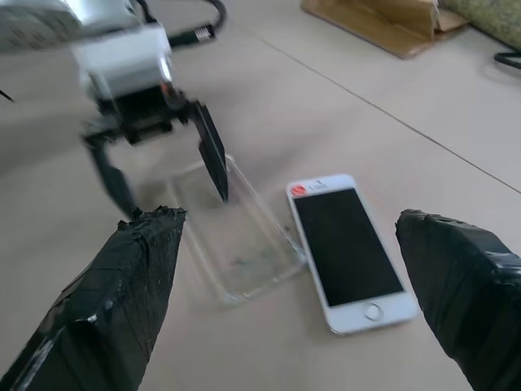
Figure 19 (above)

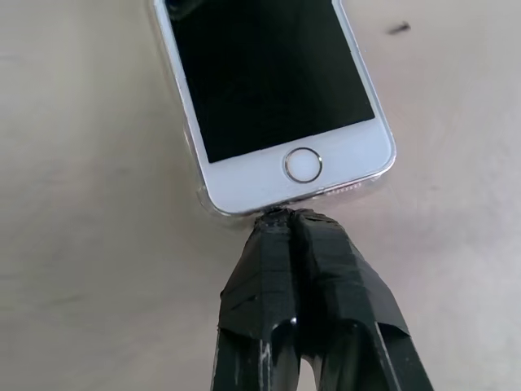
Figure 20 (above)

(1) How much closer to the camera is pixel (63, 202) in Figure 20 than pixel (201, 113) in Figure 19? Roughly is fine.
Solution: 13 centimetres
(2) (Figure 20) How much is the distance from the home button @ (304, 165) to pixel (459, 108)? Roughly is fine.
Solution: 7 centimetres
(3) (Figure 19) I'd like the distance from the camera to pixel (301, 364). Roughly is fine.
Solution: 18 centimetres
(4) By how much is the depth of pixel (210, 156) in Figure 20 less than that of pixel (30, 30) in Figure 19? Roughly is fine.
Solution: 8 centimetres
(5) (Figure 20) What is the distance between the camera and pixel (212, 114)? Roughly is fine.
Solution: 10 centimetres
